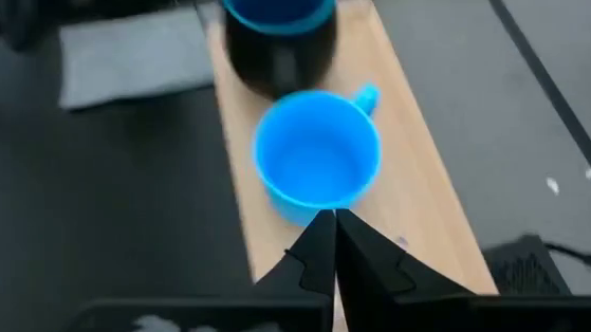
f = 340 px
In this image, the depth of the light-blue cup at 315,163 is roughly 30.3 cm.
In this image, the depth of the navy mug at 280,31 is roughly 25.2 cm.
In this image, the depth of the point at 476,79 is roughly 151.0 cm.
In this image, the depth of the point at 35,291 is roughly 42.6 cm.
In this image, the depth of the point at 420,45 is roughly 158.1 cm.
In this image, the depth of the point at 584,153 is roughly 137.2 cm.
